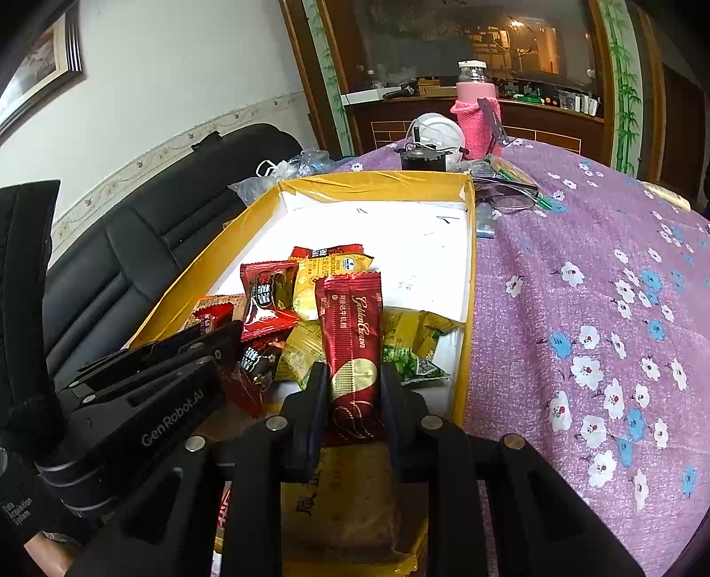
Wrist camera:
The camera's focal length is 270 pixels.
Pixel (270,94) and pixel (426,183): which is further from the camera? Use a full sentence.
For pixel (270,94) versus pixel (426,183), the deeper object is pixel (270,94).

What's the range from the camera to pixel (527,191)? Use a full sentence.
Pixel (527,191) sits 24.7 cm from the camera.

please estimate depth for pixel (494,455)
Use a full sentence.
The camera's distance to pixel (494,455) comes out to 6.4 cm.

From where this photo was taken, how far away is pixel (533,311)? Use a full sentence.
Along the camera's viewing axis, pixel (533,311) is 15.4 cm out.

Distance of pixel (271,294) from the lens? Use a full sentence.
From where the picture was taken, pixel (271,294) is about 16.0 cm away.

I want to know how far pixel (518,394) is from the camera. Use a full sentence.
Pixel (518,394) appears at a camera distance of 12.8 cm.

